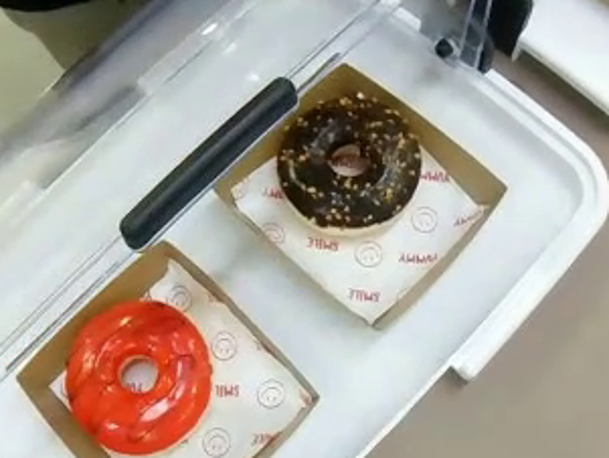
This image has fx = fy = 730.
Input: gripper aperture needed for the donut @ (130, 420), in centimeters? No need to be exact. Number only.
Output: 9
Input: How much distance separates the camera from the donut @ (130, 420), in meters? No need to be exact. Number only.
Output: 0.43
